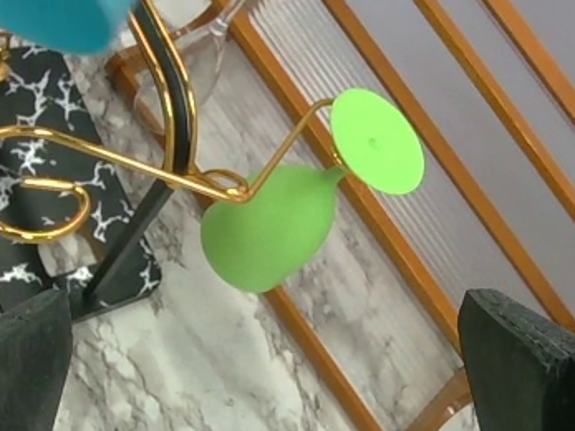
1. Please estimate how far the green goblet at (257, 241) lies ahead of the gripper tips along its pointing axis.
203 millimetres.
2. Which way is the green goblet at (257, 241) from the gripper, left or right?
Left.
